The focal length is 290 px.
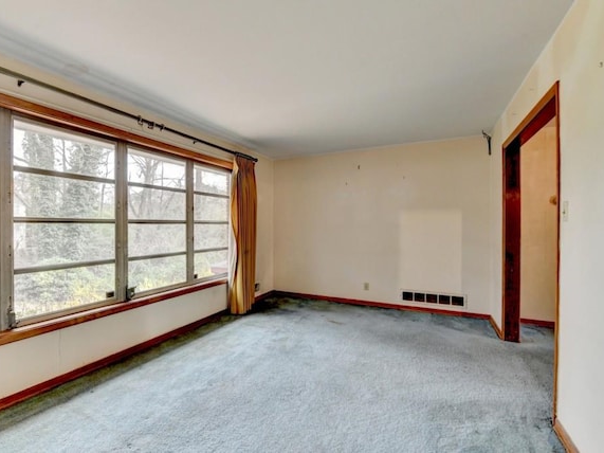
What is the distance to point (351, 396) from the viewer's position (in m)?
2.12

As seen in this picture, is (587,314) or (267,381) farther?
(267,381)

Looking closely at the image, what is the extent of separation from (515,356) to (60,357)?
3.97 metres

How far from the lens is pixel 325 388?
2209mm

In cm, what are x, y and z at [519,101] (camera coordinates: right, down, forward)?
(189, -109, 257)

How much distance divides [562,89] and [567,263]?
1.03 metres

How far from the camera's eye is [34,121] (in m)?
2.11

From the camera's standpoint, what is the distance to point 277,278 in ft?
17.0

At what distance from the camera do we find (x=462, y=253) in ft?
13.1

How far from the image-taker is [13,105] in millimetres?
1924

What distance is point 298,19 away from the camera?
65.1 inches

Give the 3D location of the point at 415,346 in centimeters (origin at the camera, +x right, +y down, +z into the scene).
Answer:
(116, 124, 301)

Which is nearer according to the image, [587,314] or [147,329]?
[587,314]

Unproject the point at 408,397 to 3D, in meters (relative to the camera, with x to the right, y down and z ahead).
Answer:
(0.77, 1.24, 2.11)

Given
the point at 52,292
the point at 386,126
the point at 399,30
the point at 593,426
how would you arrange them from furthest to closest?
the point at 386,126 > the point at 52,292 > the point at 399,30 > the point at 593,426

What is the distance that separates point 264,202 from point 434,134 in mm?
2756

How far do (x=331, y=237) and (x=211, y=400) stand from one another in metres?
3.18

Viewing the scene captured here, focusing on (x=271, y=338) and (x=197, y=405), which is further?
(x=271, y=338)

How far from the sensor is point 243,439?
1671 millimetres

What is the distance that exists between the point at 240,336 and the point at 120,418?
1.49 m

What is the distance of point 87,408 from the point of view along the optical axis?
1.92 meters

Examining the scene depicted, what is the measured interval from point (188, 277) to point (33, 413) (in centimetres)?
181

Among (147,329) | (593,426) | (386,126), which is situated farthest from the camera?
(386,126)
